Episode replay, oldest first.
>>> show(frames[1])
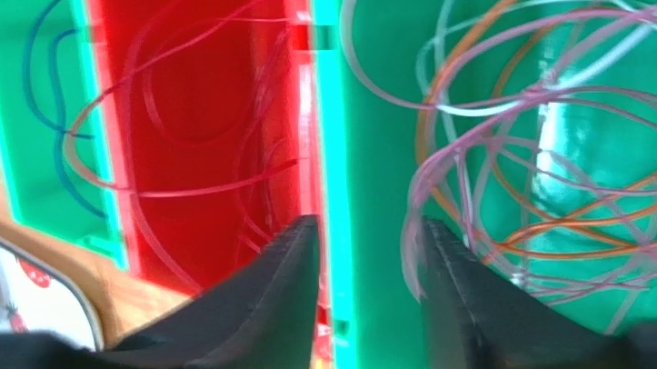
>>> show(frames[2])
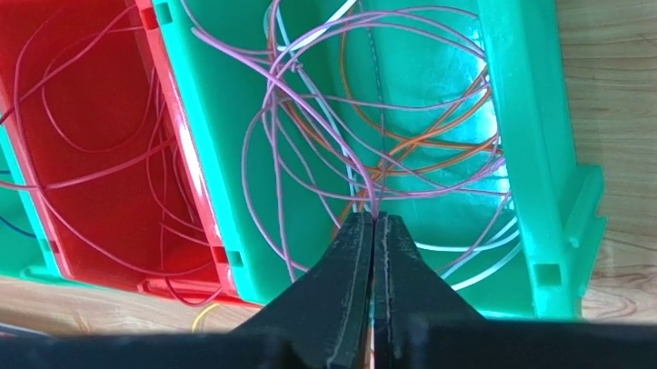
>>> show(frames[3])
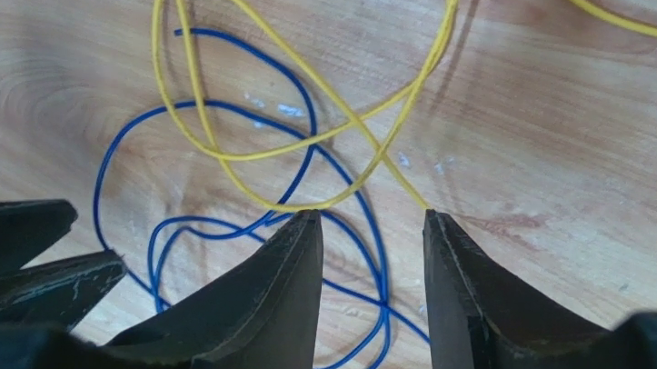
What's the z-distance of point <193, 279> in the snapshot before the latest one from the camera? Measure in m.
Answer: Roughly 0.30 meters.
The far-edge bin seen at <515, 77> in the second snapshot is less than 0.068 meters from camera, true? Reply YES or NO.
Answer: NO.
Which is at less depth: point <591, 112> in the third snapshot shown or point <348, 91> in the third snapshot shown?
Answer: Point <591, 112> in the third snapshot shown.
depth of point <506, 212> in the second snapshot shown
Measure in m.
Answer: Roughly 0.23 meters.
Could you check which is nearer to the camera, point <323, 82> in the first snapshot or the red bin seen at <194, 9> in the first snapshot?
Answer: Point <323, 82> in the first snapshot.
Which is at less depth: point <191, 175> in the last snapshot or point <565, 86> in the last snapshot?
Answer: Point <565, 86> in the last snapshot.
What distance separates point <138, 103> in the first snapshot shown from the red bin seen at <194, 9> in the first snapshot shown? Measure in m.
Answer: Roughly 0.05 meters.
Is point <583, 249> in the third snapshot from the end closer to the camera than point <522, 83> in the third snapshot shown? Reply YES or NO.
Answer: NO.
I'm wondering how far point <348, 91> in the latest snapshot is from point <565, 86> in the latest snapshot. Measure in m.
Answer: Roughly 0.06 meters.
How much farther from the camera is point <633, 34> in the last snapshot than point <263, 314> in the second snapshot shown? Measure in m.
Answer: 0.05 meters.
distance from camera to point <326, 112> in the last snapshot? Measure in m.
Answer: Roughly 0.18 meters.
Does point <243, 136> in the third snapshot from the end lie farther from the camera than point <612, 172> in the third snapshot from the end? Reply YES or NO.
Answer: YES.
